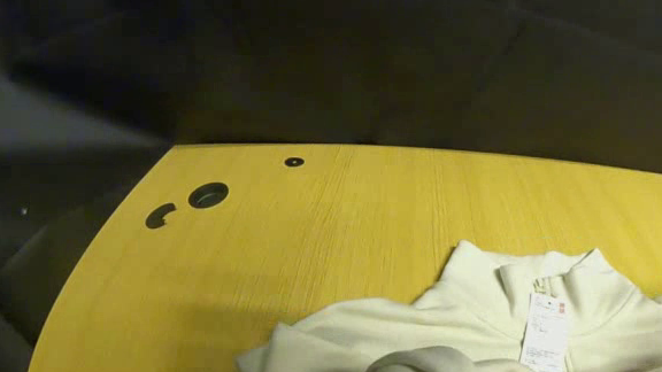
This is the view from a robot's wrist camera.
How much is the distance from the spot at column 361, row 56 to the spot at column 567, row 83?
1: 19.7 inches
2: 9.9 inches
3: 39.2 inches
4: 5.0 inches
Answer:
2
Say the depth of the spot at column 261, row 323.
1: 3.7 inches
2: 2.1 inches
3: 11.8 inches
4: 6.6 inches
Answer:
3
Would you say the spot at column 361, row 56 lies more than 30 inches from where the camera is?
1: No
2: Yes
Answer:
1
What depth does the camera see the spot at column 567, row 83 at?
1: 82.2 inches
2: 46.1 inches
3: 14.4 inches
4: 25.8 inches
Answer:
3
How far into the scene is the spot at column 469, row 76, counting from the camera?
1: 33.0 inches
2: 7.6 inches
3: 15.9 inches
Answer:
3
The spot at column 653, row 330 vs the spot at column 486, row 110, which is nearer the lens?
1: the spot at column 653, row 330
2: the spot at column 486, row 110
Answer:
1
